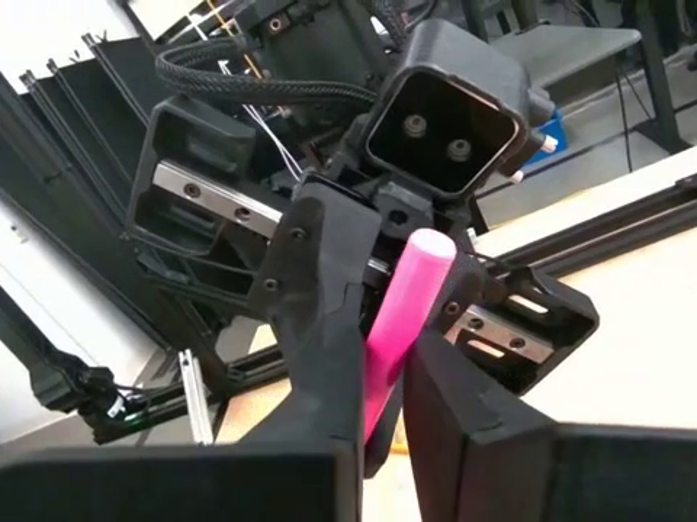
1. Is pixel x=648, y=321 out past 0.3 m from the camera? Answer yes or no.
yes
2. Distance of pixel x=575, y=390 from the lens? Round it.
Roughly 0.45 m.
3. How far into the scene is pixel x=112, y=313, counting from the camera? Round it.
That's 3.22 m.
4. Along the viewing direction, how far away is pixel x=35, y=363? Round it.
Roughly 0.72 m from the viewpoint.
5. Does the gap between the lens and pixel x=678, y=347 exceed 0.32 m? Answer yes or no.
yes
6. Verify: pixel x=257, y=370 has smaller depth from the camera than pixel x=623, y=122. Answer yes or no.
yes
